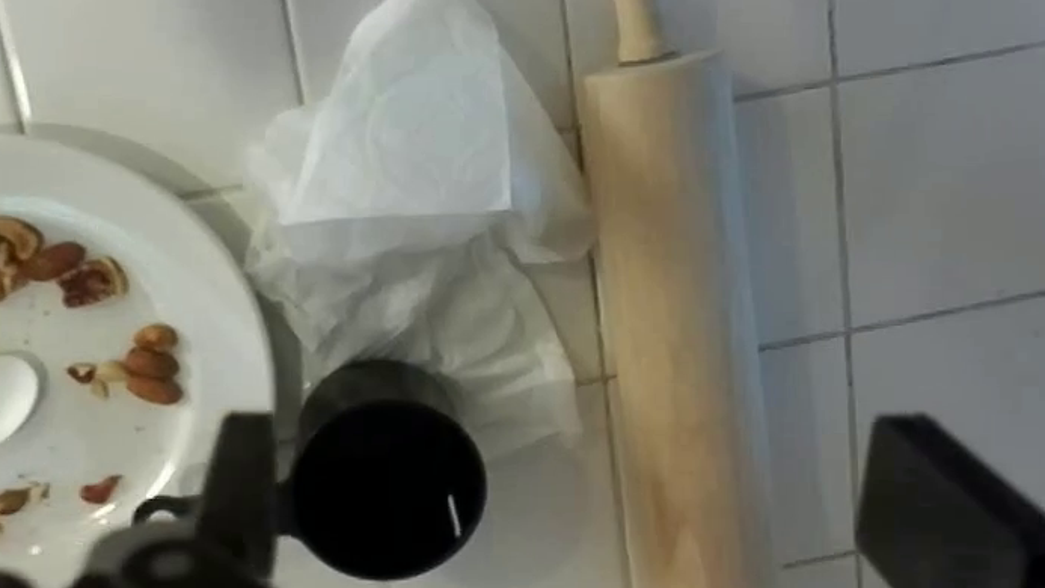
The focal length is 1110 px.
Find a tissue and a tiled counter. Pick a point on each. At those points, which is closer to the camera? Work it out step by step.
Tissue: at (425, 130), depth ≈ 39.6 cm
Tiled counter: at (959, 162), depth ≈ 48.1 cm
Comparison: 39.6 < 48.1
Answer: tissue
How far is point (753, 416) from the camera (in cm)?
45.1
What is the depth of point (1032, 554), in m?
0.125
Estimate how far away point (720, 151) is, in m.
0.417
